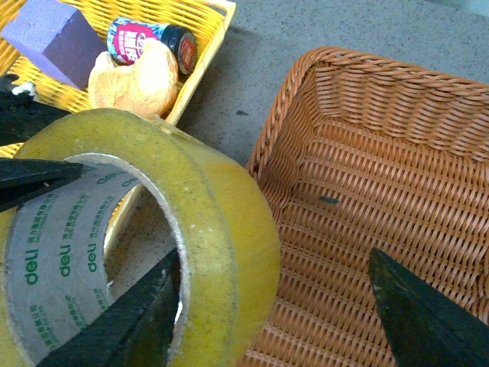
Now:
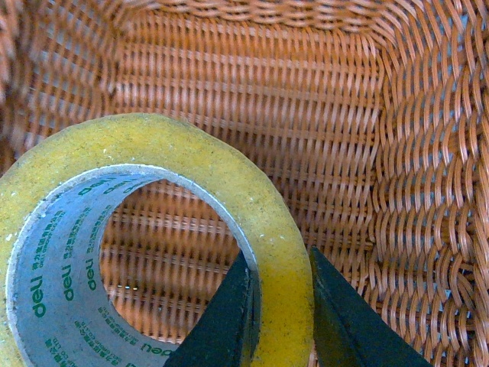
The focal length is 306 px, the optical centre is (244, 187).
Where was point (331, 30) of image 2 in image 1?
[462, 157]
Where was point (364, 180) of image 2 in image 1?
[472, 270]
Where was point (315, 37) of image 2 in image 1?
[449, 159]
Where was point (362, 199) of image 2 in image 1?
[468, 284]
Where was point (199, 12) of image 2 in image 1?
[369, 126]
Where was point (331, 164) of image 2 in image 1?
[449, 252]
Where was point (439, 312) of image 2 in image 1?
out of view
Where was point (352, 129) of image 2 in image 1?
[469, 230]
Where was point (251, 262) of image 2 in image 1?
moved
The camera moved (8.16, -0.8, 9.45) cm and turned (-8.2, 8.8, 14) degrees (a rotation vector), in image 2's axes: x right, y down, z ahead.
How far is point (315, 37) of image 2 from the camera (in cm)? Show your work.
In image 1: (449, 159)
Lens distortion: small
Without the rotation = (449, 159) rotated by (8.2, -8.8, -14) degrees = (376, 77)
Disparity in x = 376 - 315 = 61 px
Pixels from centre = 376 - 244 = 132 px
Depth = (focal length * move right - pixels from centre * move ahead) / disparity = (306 * 8.16 - 132 * 9.45) / 61 = (2496.96 - 1247.4) / 61 = 1249.56 / 61 = 20.5 cm
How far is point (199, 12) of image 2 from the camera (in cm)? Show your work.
In image 1: (369, 126)
Lens distortion: small
Without the rotation = (369, 126) rotated by (8.2, -8.8, -14) degrees = (298, 60)
Disparity in x = 298 - 199 = 99 px
Pixels from centre = 298 - 244 = 54 px
Depth = (focal length * move right - pixels from centre * move ahead) / disparity = (306 * 8.16 - 54 * 9.45) / 99 = (2496.96 - 510.3) / 99 = 1986.66 / 99 = 20.1 cm
